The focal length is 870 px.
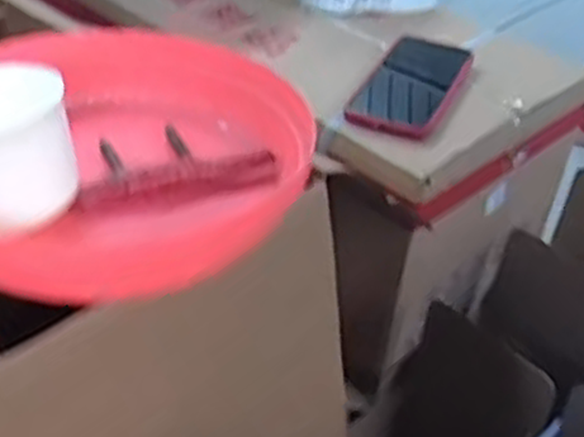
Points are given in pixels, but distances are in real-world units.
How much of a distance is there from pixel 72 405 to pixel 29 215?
10.1cm

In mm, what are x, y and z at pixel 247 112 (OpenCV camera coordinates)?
(-28, -66, 539)

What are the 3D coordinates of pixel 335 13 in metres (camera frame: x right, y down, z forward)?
(0.047, -0.223, 0.936)

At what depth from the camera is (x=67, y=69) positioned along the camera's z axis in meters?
0.57

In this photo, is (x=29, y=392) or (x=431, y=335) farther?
(x=431, y=335)

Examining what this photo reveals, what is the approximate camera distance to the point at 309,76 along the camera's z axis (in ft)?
2.77

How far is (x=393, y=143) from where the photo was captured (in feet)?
2.46

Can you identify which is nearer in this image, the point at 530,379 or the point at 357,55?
the point at 530,379

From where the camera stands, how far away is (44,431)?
0.42 metres

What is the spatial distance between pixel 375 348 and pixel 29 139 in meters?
0.51

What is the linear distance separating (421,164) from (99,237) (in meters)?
0.35

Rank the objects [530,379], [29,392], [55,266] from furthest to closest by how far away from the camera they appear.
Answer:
[530,379], [55,266], [29,392]

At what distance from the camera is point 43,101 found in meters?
0.45

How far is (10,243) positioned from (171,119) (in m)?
0.15

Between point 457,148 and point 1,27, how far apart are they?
1.327ft

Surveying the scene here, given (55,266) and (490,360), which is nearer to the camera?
(55,266)

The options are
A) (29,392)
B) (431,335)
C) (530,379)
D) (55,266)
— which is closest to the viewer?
(29,392)

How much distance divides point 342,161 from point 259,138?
0.824 feet

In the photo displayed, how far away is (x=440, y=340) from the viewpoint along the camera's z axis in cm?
80.4

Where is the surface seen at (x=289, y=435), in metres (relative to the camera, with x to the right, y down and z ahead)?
(-0.002, 0.142, 0.577)

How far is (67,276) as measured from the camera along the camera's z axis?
44.2cm

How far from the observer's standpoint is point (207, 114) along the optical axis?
1.808 feet

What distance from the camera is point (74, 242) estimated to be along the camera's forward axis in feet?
1.49
